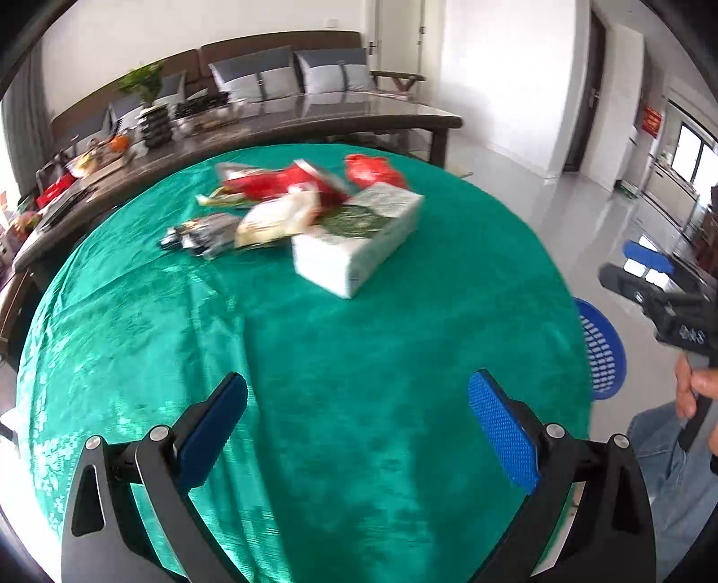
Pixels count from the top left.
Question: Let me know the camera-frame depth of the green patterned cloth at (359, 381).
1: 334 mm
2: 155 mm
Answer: 2

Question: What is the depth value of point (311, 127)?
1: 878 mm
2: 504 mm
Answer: 2

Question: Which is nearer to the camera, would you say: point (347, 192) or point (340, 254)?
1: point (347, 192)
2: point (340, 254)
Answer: 2

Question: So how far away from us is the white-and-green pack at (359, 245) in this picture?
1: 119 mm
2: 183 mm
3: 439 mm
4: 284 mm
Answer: 2

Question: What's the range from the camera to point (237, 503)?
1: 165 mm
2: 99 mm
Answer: 2

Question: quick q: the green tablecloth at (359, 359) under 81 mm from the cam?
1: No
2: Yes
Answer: 1

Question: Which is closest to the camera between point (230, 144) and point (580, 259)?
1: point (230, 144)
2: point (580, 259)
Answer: 1

